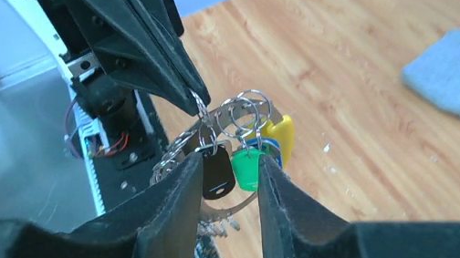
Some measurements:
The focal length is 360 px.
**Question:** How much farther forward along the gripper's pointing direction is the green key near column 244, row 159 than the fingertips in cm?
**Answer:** 2.7

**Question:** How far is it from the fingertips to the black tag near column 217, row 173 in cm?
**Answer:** 4.7

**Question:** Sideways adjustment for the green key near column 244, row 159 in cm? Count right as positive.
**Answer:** 0.6

